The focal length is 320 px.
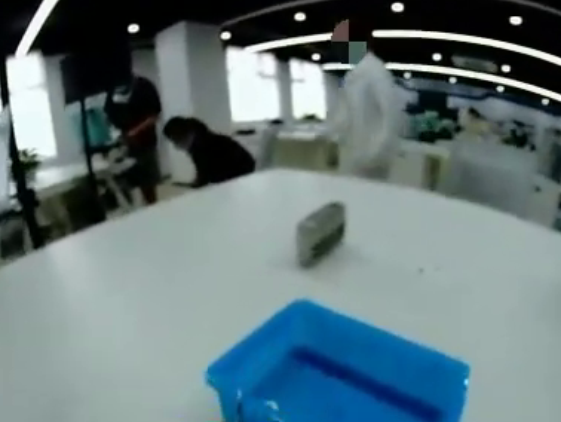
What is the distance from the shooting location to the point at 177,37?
3.39 meters

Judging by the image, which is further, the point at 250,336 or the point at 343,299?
the point at 343,299

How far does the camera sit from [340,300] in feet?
1.23

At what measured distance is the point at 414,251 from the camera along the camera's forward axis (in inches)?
20.11

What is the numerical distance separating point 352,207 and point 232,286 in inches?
16.68

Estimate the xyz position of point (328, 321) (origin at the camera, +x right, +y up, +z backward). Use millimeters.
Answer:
(44, -94, -261)

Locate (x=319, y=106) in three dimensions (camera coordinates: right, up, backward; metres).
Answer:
(0.797, 2.055, -5.930)

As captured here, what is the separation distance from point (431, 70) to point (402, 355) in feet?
18.97

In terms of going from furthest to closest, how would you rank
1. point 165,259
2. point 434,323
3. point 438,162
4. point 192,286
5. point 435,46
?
point 435,46, point 438,162, point 165,259, point 192,286, point 434,323

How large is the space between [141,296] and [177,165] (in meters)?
3.93

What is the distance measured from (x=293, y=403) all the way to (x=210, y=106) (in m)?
4.07

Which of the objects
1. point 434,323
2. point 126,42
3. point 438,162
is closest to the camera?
point 434,323

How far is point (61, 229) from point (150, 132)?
1.11 metres

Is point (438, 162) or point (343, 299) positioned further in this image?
point (438, 162)

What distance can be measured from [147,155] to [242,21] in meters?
2.97

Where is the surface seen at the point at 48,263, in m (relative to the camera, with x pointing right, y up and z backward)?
(-0.454, -0.084, -0.497)

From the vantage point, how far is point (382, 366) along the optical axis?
0.768 ft

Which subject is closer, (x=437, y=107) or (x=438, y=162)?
(x=438, y=162)

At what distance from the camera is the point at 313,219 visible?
1.507 feet

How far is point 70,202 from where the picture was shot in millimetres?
2292

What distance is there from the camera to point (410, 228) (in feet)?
2.03

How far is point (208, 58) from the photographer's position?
3.70 meters

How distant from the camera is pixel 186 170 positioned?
3985 millimetres
